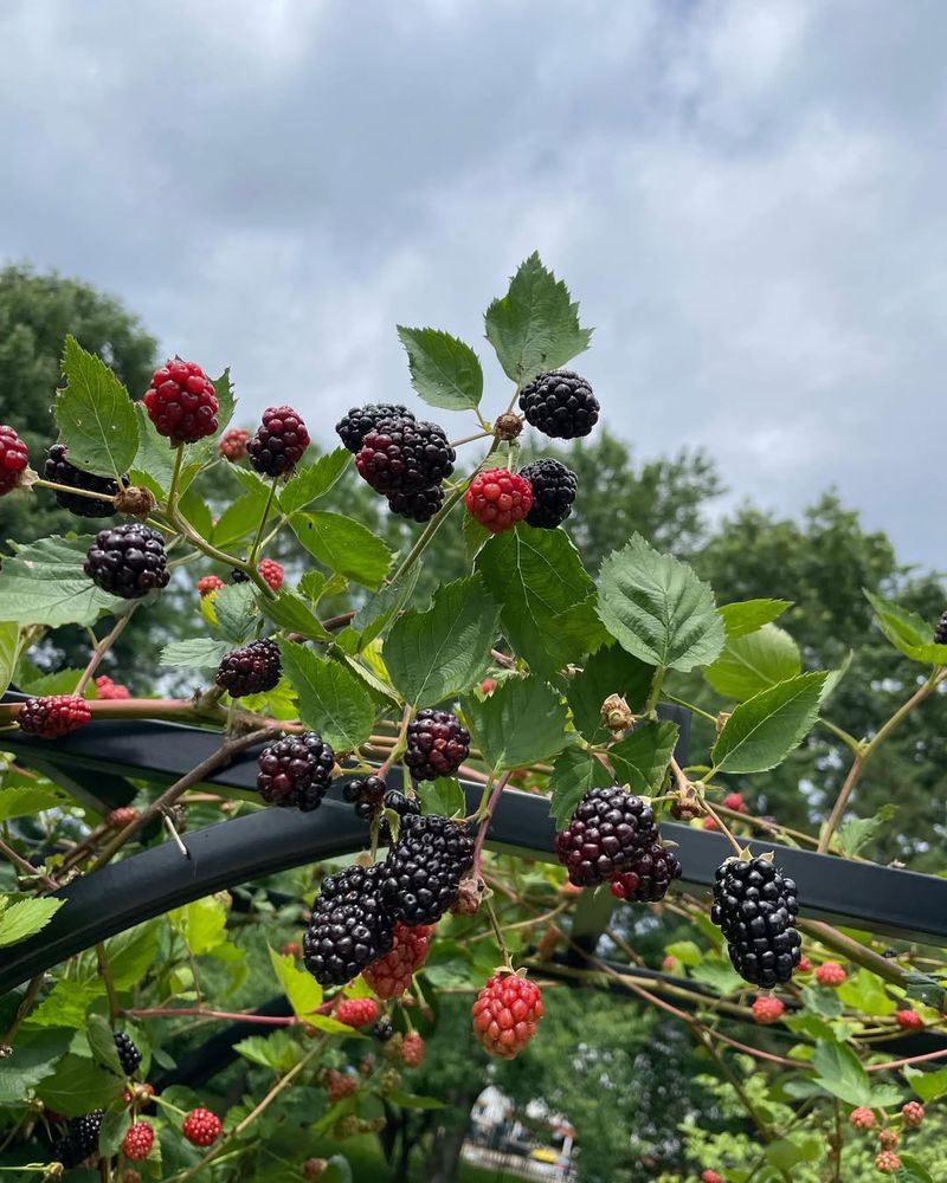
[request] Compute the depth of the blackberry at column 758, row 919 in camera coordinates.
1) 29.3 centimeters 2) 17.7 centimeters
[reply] 1
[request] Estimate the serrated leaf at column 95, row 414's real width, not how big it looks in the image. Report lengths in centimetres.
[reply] 1.8 centimeters
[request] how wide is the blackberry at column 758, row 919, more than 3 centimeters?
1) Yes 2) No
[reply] 2
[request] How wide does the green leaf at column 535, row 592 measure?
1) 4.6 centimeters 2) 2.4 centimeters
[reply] 2
